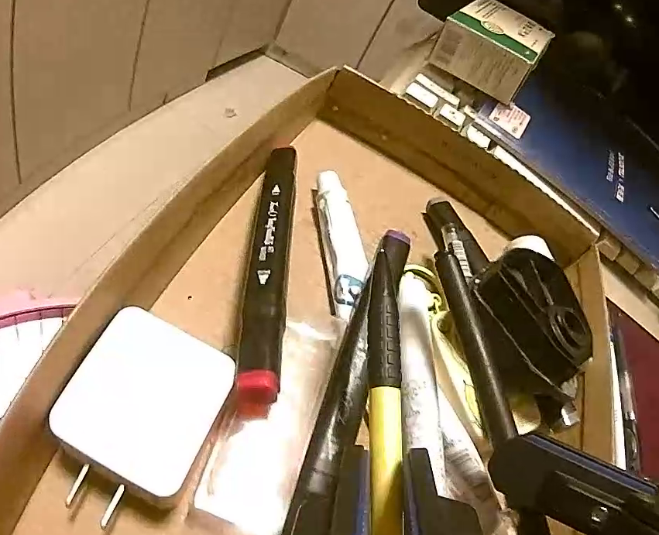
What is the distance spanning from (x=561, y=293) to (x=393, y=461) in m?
0.12

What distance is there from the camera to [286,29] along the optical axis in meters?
1.61

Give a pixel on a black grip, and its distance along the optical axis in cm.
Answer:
(385, 337), 14.9 cm

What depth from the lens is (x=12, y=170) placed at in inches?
33.98

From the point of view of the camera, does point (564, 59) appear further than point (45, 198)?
No

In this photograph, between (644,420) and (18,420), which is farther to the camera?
(644,420)

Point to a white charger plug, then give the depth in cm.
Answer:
[142, 406], 12.6 cm

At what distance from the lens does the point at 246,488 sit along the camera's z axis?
0.459ft

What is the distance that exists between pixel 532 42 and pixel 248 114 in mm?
1199

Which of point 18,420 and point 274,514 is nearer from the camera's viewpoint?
point 18,420

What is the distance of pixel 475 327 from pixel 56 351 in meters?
0.14

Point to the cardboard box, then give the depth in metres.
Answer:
(24, 390), 0.104 metres

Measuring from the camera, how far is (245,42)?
4.795 ft

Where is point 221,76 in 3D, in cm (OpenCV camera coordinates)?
(-36.5, -63.9, 147.4)

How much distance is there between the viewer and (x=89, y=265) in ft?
3.04

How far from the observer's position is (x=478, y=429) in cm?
15.9

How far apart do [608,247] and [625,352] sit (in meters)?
0.09

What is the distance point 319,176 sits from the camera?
237mm

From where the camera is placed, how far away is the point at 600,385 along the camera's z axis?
0.20 metres

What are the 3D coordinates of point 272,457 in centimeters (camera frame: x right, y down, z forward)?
(-2.0, 6.2, 14.9)
